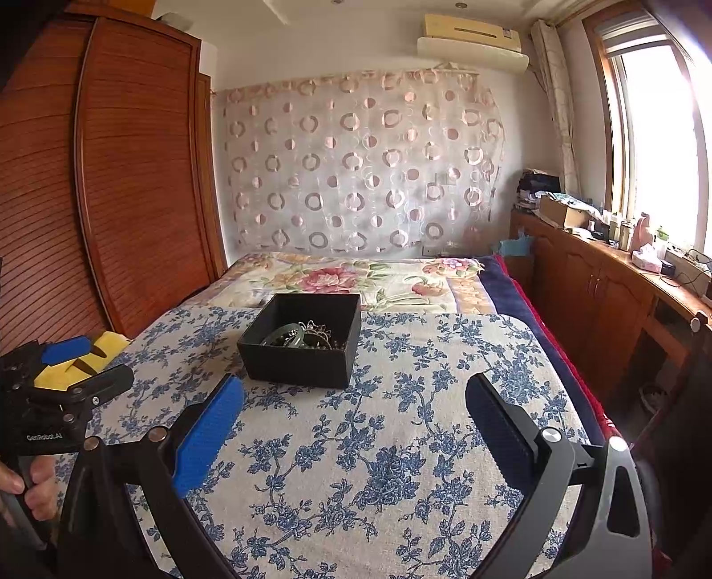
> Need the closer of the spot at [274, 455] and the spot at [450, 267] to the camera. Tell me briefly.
It looks like the spot at [274, 455] is nearer.
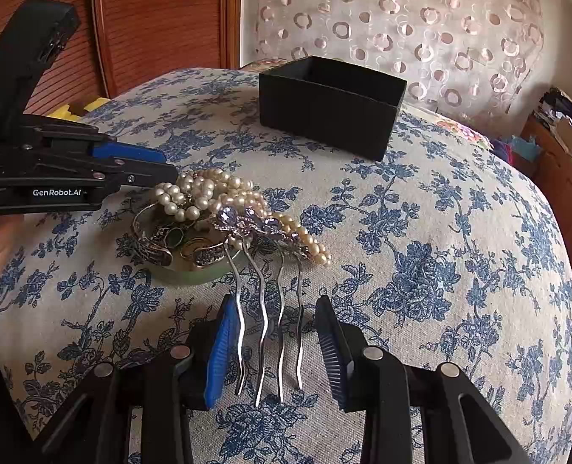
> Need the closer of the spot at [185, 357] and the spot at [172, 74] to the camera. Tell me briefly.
It looks like the spot at [185, 357] is nearer.
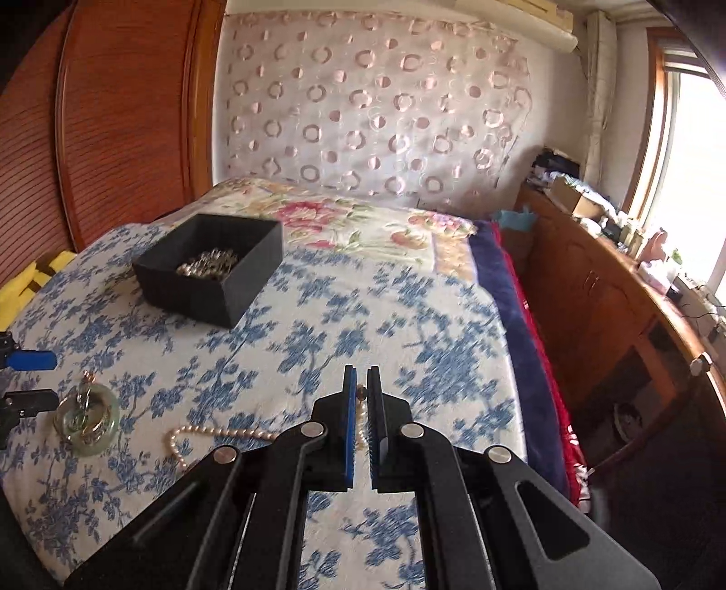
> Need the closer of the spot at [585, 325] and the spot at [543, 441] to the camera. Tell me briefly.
It looks like the spot at [543, 441] is nearer.
